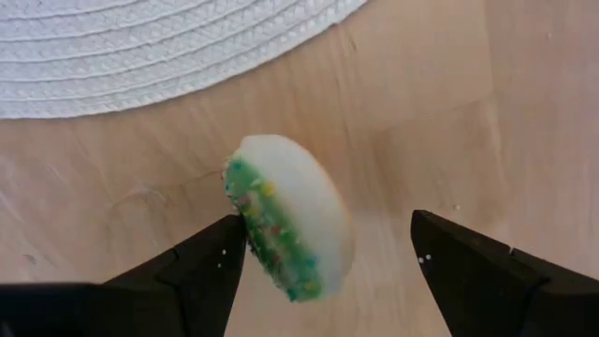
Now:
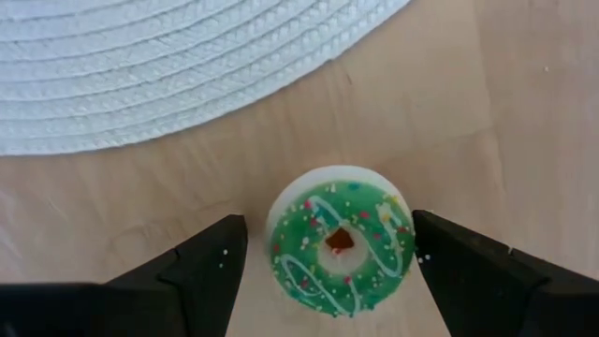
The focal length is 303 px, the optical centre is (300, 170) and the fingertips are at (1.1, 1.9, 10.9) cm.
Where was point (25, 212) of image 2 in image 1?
[27, 177]
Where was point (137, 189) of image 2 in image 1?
[139, 154]
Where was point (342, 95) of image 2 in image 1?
[346, 60]
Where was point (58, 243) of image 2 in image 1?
[61, 210]
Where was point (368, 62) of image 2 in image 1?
[374, 26]
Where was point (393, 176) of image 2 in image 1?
[394, 145]
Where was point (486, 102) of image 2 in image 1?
[487, 69]
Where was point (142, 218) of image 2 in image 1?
[145, 184]
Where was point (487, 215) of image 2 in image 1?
[485, 188]
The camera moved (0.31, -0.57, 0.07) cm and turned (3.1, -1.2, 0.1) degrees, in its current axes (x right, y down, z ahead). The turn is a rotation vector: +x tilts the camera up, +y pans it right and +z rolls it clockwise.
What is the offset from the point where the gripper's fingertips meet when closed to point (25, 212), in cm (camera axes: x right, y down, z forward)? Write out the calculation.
In image 1: (27, 177)
Lens distortion: small
Corrected for the turn = (27, 177) rotated by (-3.1, 1.2, -0.1) degrees = (38, 194)
Shift in y = 194 - 212 = -18 px
Pixels from centre = 194 - 170 = 24 px
Depth = (focal length × move down - pixels from centre × move ahead) / shift = (303 × (-0.57) - 24 × 0.07) / (-18) = (-172.71 - 1.68) / (-18) = -174.39 / (-18) = 9.7 cm
Right of the camera = (x - centre x) × depth / focal length = (25 - 300) × 9.7 / 303 = -8.8 cm
Down from the camera = (y - centre y) × depth / focal length = (212 - 170) × 9.7 / 303 = 1.3 cm
Offset = (right, down, depth) - fingertips = (-8.8, 1.3, 9.7) - (1.1, 1.9, 10.9) = (-9.9, -0.6, -1.2) cm
Between the fingers? no
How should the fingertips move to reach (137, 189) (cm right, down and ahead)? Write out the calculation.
In image 1: (139, 154)
Lens distortion: small
Corrected for the turn = (139, 154) rotated by (-3.1, 1.2, -0.1) degrees = (147, 171)
Shift in y = 171 - 189 = -18 px
Pixels from centre = 171 - 170 = 1 px
Depth = (focal length × move down - pixels from centre × move ahead) / shift = (303 × (-0.57) - 1 × 0.07) / (-18) = (-172.71 - 0.07) / (-18) = -172.78 / (-18) = 9.6 cm
Right of the camera = (x - centre x) × depth / focal length = (137 - 300) × 9.6 / 303 = -5.2 cm
Down from the camera = (y - centre y) × depth / focal length = (189 - 170) × 9.6 / 303 = 0.6 cm
Offset = (right, down, depth) - fingertips = (-5.2, 0.6, 9.6) - (1.1, 1.9, 10.9) = (-6.3, -1.3, -1.3) cm
Between the fingers? no
